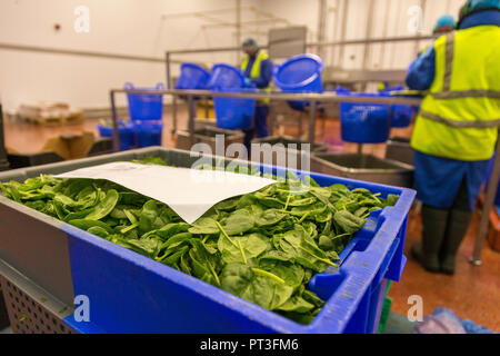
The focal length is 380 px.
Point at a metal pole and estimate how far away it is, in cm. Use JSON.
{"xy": [115, 122], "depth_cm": 322.8}
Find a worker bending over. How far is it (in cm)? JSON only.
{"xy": [262, 82], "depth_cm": 442.8}
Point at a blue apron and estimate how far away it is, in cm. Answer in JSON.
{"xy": [447, 179], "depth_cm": 212.8}
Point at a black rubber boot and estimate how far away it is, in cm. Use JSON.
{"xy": [431, 238], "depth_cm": 225.4}
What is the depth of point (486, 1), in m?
1.858
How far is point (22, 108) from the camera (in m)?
6.377
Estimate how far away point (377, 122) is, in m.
2.662
